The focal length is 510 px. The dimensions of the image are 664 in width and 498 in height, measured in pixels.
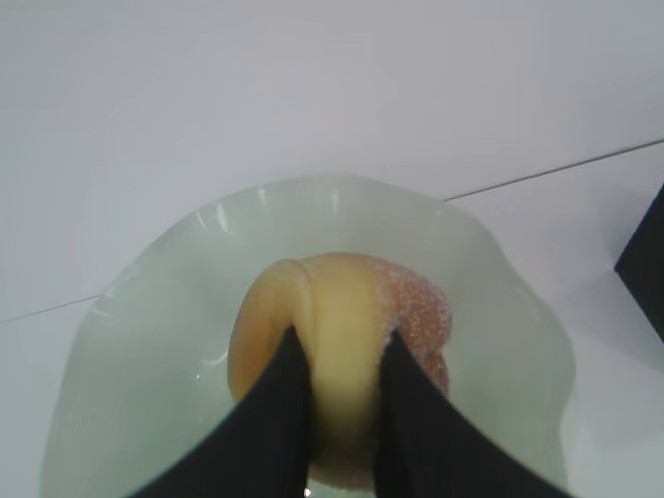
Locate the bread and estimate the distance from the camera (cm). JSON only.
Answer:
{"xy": [338, 342], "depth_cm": 9.8}

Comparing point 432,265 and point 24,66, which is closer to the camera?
point 432,265

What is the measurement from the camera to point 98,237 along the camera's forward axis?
338mm

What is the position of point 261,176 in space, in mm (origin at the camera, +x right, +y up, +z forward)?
(-49, 38, 349)

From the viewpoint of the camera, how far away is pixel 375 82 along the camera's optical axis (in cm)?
38.5

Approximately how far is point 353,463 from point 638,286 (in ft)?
0.737

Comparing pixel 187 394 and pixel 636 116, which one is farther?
pixel 636 116

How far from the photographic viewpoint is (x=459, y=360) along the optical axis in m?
0.251

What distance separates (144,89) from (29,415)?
257mm

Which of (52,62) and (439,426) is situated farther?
(52,62)

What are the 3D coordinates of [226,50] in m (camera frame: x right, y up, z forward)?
(-0.090, 0.153, 0.432)

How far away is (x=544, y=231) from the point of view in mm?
294

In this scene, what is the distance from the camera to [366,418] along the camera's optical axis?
0.098m

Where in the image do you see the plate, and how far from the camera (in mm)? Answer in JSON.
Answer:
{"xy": [157, 353], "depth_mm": 245}

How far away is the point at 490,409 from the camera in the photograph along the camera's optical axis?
0.785 ft

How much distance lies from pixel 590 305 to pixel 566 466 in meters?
0.082

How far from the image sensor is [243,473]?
0.216 feet

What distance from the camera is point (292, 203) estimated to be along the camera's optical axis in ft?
0.885

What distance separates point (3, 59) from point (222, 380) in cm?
39.9
